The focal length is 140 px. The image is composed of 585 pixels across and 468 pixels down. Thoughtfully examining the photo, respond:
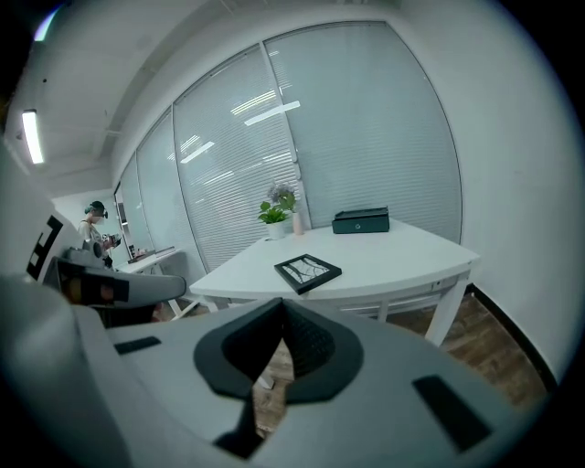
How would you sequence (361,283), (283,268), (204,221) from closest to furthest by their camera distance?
(361,283) < (283,268) < (204,221)

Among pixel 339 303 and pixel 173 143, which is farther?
pixel 173 143

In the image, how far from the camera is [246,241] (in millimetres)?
1013

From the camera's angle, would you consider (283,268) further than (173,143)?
No

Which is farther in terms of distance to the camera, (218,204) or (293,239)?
(218,204)

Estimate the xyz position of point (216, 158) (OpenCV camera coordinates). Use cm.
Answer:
(-56.4, -57.4, 91.5)

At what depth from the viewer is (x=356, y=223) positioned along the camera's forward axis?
1.786 feet

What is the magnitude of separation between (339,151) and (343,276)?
2.371 ft

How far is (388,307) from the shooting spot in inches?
31.83

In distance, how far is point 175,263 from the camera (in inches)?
55.96

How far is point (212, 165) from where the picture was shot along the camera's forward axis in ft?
3.08

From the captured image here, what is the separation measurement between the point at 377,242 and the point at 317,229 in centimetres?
41.0

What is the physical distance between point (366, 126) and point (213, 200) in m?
1.18

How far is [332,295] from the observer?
256 mm

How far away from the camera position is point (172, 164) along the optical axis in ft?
3.50

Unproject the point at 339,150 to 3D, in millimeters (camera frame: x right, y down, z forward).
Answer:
(287, -476, 700)

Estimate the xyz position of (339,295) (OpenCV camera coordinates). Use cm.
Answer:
(10.0, 12.5, 25.3)

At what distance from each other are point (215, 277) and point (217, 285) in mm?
71

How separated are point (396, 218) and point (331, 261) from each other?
646 millimetres

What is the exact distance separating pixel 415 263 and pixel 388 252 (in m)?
0.09

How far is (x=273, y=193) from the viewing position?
0.70m

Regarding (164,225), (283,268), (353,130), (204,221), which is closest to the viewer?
(283,268)

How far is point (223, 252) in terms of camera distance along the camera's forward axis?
111.8 centimetres
